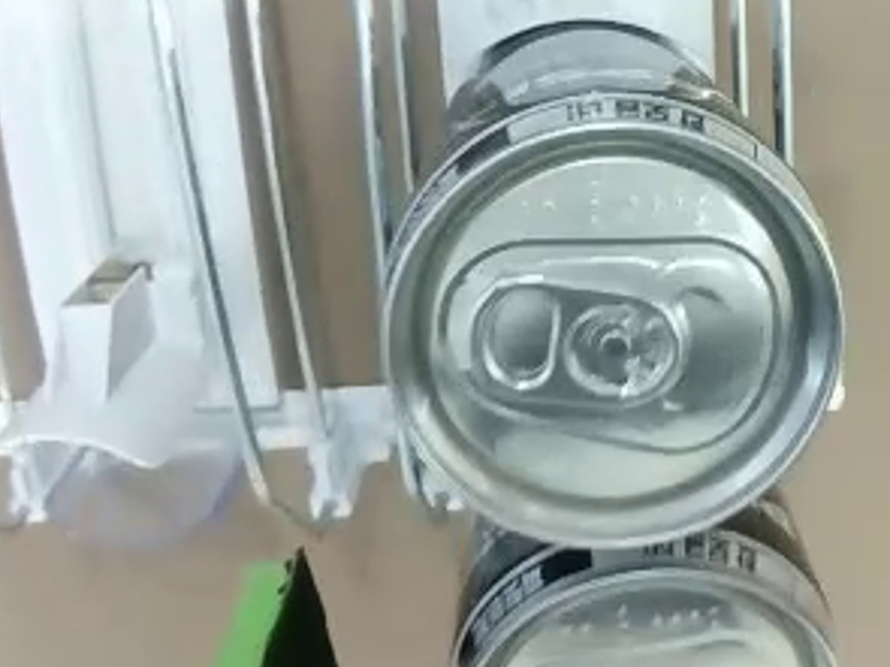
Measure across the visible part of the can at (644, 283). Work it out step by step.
True size ≈ 5.2 cm
Edge pixels: (387, 283), (837, 283)
Size in pixels = 837 - 387 = 450 px
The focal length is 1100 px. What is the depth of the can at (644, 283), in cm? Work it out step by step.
Depth = focal length * true size / size in pixels = 1100 * 5.2 / 450 = 12.7 cm
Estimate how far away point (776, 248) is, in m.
0.126
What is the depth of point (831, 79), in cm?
26.9
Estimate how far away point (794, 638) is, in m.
0.139
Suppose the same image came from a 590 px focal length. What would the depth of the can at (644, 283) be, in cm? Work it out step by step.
Depth = focal length * true size / size in pixels = 590 * 5.2 / 450 = 6.8 cm
